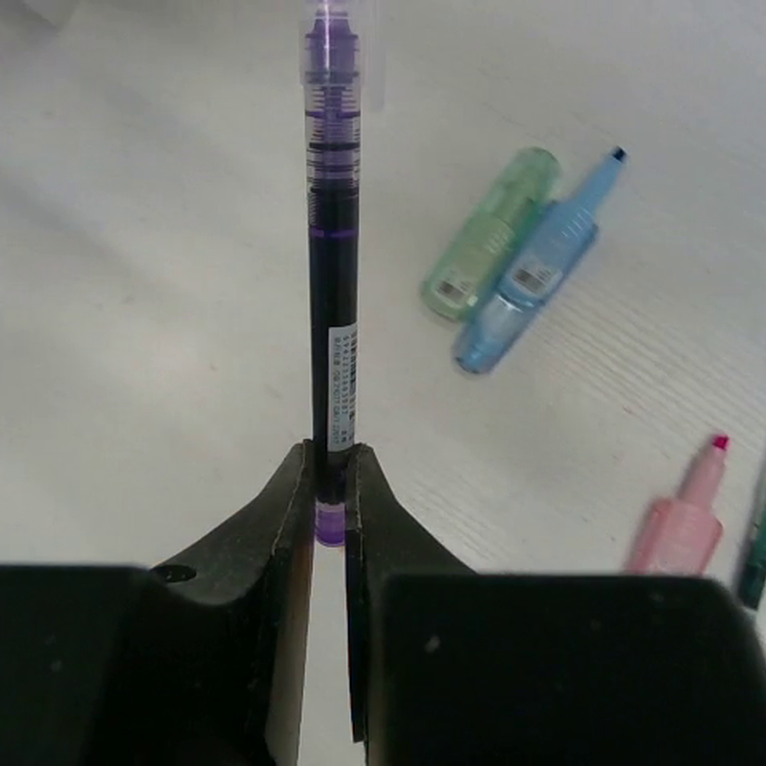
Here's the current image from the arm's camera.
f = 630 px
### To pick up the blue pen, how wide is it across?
2.3 cm

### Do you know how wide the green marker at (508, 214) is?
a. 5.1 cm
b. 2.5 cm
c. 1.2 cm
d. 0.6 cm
b

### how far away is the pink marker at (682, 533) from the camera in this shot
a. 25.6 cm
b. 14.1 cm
a

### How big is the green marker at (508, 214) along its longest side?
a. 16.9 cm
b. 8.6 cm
b

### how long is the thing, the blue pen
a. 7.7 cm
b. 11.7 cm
b

